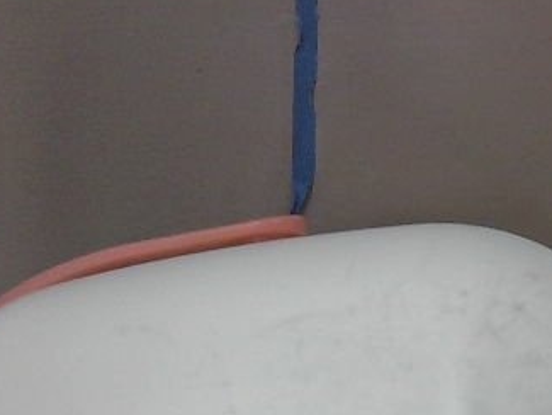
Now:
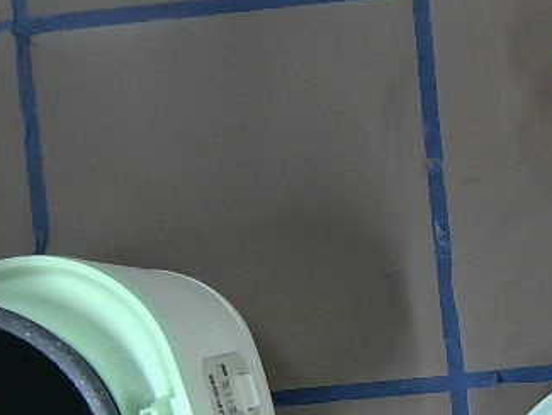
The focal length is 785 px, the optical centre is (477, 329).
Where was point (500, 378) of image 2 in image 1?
out of view
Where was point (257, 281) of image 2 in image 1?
out of view
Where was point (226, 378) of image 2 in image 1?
out of view
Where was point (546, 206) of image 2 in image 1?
out of view
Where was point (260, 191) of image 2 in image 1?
out of view
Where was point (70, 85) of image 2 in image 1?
out of view
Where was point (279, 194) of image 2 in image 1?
out of view
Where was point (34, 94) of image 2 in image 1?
out of view
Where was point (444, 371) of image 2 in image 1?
out of view
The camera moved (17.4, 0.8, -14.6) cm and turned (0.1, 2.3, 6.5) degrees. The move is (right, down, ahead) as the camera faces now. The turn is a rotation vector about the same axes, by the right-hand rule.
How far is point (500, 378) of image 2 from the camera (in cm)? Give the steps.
Same point in image 1: out of view, so can't triangulate
Estimated depth ≈ 48.5 cm
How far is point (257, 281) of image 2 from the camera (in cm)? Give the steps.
Same point in image 1: out of view, so can't triangulate
Estimated depth ≈ 48.4 cm
